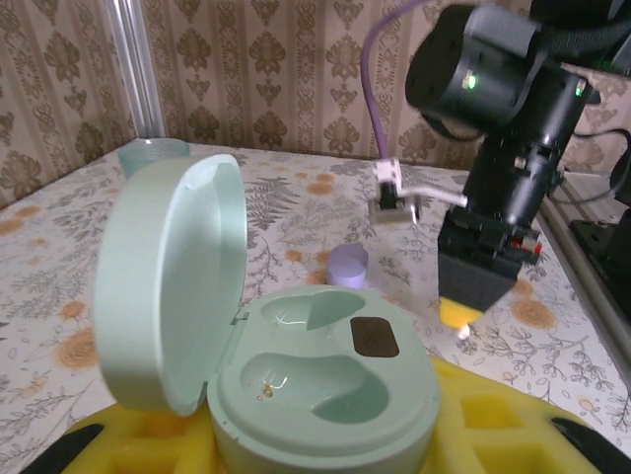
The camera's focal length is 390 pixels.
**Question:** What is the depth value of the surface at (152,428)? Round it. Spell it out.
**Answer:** six centimetres

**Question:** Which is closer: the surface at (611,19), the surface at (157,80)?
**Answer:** the surface at (611,19)

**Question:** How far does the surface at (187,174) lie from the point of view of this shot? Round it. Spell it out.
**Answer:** six centimetres

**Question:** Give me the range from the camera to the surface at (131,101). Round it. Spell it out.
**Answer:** seventy-four centimetres

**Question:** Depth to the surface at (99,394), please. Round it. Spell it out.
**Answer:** twenty-eight centimetres

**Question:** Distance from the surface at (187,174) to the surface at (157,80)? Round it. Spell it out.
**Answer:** eighty-one centimetres

